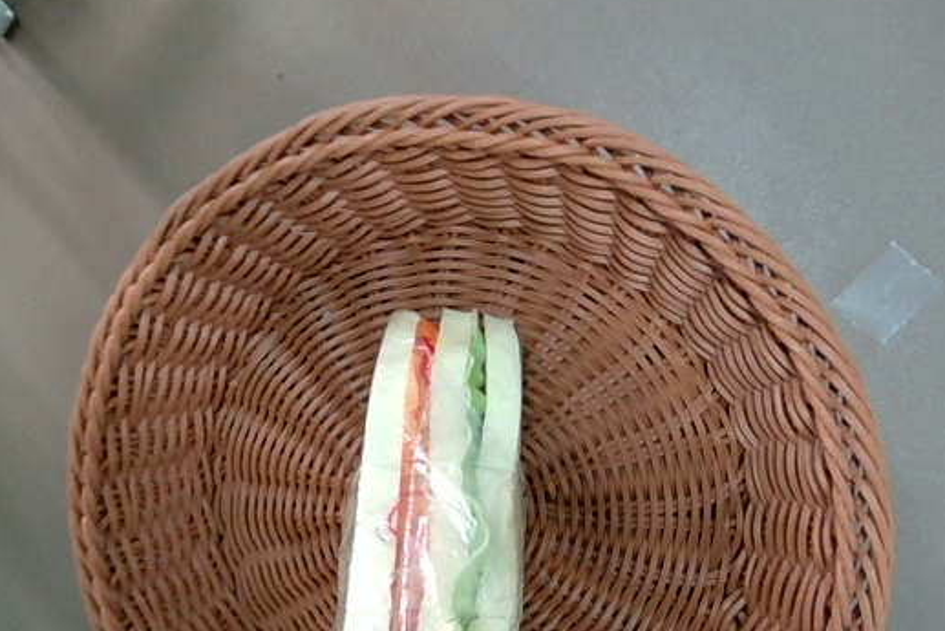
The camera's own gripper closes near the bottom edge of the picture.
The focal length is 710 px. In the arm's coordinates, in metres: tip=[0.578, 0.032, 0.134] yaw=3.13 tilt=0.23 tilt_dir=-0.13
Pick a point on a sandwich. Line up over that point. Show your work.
Sandwich: pixel (428, 556)
Spot straight below the gripper: (453, 559)
Offset right in the picture ≈ -0.008 m
Offset up in the picture ≈ 0.001 m
Picture right, in the arm's axes = (cos(yaw), sin(yaw)) = (cos(3.13), sin(3.13)) = (-1.000, 0.012)
Picture up, in the arm's axes = (-sin(yaw), cos(yaw)) = (-0.012, -1.000)
Move = offset right * picture right + offset up * picture up = -0.008 * (-1.000, 0.012) + 0.001 * (-0.012, -1.000) = (0.008, -0.001) m
New position = tip + move = (0.578, 0.032) + (0.008, -0.001) = (0.586, 0.031) m
Length of the move = sqrt(0.008^2 + (-0.001)^2) = 0.008 m
Lined up before the move (within 0.02 m)? 0.008 < 0.02, so yes
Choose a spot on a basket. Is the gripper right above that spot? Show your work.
Basket: pixel (755, 401)
Spot straight below the gripper: (453, 559)
Offset right in the picture ≈ 0.090 m
Offset up in the picture ≈ 0.037 m
Picture right, in the arm's axes = (cos(yaw), sin(yaw)) = (cos(3.13), sin(3.13)) = (-1.000, 0.012)
Picture up, in the arm's axes = (-sin(yaw), cos(yaw)) = (-0.012, -1.000)
Move = offset right * picture right + offset up * picture up = 0.090 * (-1.000, 0.012) + 0.037 * (-0.012, -1.000) = (-0.090, -0.036) m
New position = tip + move = (0.578, 0.032) + (-0.090, -0.036) = (0.488, -0.004) m
Length of the move = sqrt((-0.090)^2 + (-0.036)^2) = 0.097 m
Lined up (within 0.02 m)? 0.097 >= 0.02, so no
